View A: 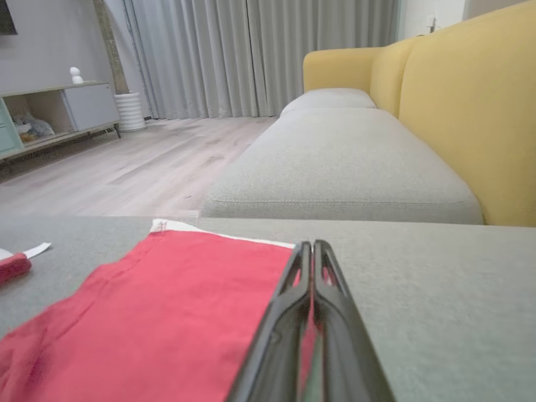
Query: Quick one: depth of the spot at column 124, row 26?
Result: about 3616 mm
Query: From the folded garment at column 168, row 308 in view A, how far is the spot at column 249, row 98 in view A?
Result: about 3754 mm
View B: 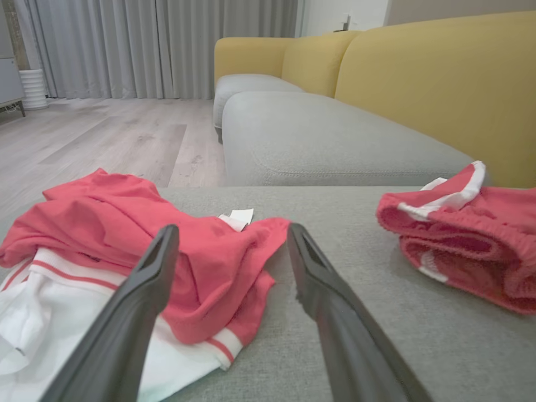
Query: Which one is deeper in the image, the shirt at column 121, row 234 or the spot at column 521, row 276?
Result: the spot at column 521, row 276
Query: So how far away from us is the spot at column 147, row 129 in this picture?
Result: about 2018 mm
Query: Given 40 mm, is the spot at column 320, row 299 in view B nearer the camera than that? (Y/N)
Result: N
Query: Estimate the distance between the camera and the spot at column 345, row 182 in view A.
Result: about 550 mm
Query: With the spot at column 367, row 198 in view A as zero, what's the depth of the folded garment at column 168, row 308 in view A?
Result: about -339 mm
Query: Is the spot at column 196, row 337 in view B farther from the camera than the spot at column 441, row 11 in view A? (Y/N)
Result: N
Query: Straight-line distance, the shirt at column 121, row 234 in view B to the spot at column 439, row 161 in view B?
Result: about 684 mm
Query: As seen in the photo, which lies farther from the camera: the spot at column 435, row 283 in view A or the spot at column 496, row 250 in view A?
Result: the spot at column 496, row 250 in view A
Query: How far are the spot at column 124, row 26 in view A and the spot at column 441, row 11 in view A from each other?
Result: about 3374 mm
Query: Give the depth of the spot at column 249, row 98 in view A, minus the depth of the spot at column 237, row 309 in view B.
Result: 3526 mm
